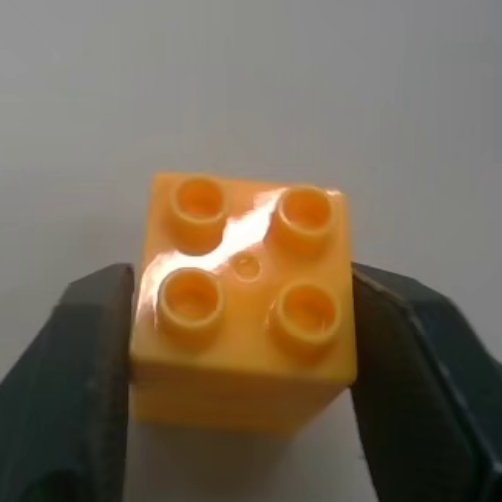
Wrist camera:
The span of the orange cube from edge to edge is 3.1 cm.
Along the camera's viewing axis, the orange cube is 8.6 cm out.
